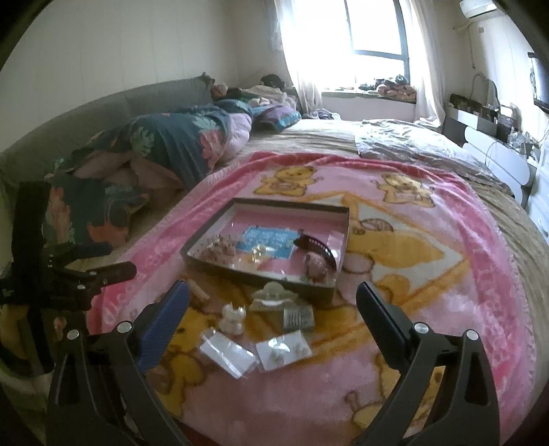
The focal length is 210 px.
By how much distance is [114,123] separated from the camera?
0.988 meters

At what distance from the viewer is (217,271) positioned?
1.183 ft

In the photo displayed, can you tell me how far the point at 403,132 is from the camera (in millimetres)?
1120

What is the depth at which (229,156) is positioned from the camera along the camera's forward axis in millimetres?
898

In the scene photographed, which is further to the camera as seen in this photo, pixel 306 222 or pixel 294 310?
pixel 306 222

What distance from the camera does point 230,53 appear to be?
215.1 centimetres

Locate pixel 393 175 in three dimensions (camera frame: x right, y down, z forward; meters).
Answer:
(0.413, -0.169, 0.619)

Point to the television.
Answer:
(541, 81)

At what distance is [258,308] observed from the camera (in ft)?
0.981

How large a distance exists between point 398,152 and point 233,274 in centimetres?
83.5

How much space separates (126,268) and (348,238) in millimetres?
393

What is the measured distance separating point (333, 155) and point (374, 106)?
2.235m

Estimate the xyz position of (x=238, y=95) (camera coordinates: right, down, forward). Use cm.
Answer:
(-35.3, -136.3, 189.8)

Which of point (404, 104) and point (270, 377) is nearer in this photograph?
point (270, 377)

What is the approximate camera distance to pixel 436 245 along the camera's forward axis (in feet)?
1.140

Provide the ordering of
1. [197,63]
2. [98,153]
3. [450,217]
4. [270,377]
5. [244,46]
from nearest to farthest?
[270,377] → [450,217] → [98,153] → [197,63] → [244,46]

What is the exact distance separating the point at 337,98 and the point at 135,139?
8.696ft

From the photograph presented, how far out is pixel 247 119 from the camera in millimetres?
1146
